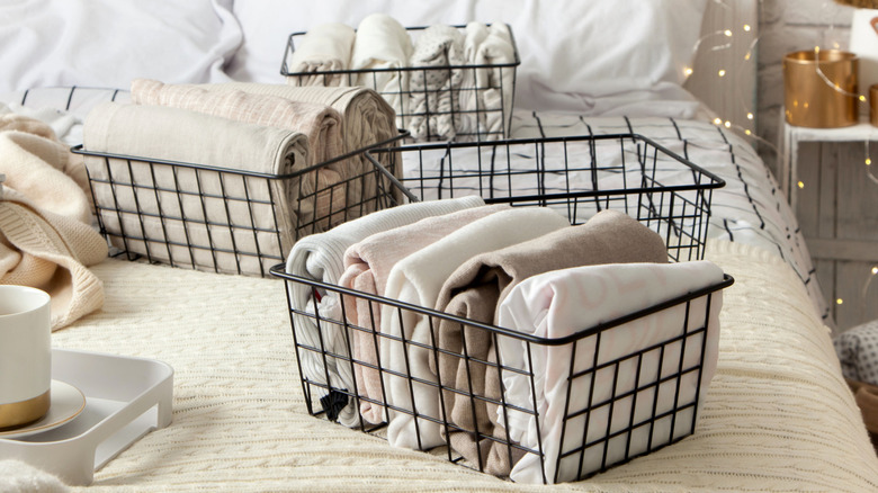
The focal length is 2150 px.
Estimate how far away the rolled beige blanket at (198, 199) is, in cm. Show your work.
Endpoints: (87, 173), (313, 208)
Actual size: about 27.5 cm
Apparent size = sqrt((313 - 87)^2 + (208 - 173)^2) = 229 px
Distance = focal length * actual size / apparent size = 2150 * 27.5 / 229 = 258.2 cm
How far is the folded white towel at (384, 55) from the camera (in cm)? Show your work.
Endpoints: (404, 27), (396, 126)
Actual size: about 13.7 cm
Apparent size = sqrt((404 - 396)^2 + (126 - 27)^2) = 99 px
Distance = focal length * actual size / apparent size = 2150 * 13.7 / 99 = 297.5 cm
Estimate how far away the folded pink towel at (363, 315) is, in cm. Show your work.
Endpoints: (494, 204), (366, 422)
Actual size: about 23.0 cm
Apparent size = sqrt((494 - 366)^2 + (422 - 204)^2) = 253 px
Distance = focal length * actual size / apparent size = 2150 * 23.0 / 253 = 195.5 cm
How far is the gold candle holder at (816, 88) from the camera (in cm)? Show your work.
Endpoints: (820, 49), (820, 128)
Actual size: about 11.8 cm
Apparent size = 128 - 49 = 79 px
Distance = focal length * actual size / apparent size = 2150 * 11.8 / 79 = 321.1 cm
